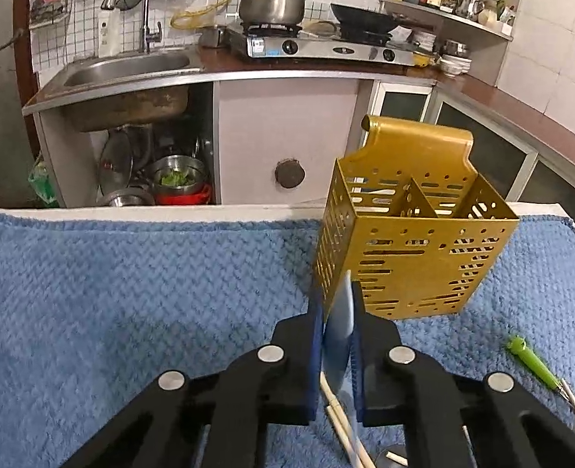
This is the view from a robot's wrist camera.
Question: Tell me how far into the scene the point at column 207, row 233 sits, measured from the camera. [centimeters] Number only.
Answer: 36.0

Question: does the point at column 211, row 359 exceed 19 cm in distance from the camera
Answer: yes

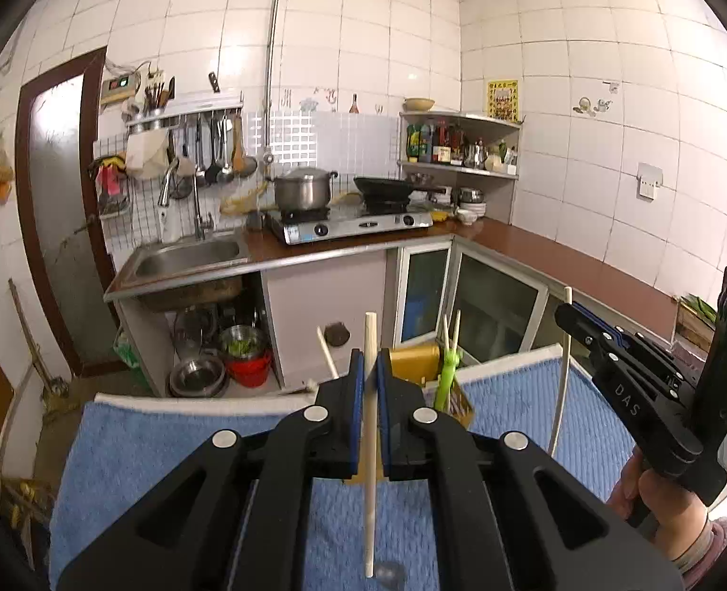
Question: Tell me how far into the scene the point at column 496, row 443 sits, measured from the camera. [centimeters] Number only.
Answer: 6.4

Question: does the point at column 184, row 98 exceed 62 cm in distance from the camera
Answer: yes

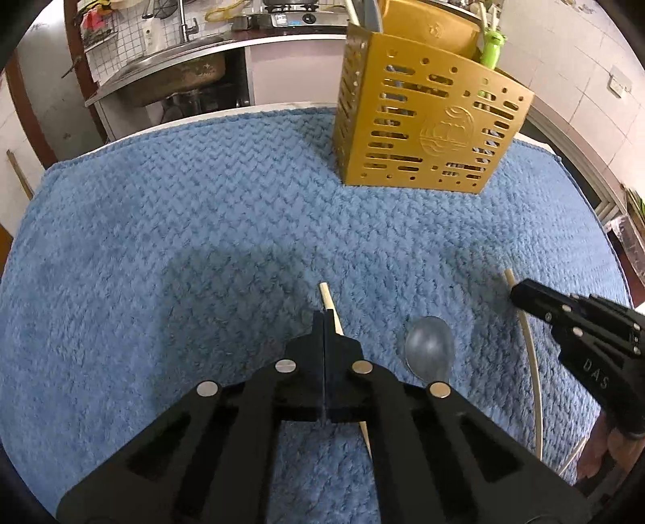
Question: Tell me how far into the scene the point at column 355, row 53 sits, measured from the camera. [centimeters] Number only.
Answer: 13.1

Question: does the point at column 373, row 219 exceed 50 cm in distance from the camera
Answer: no

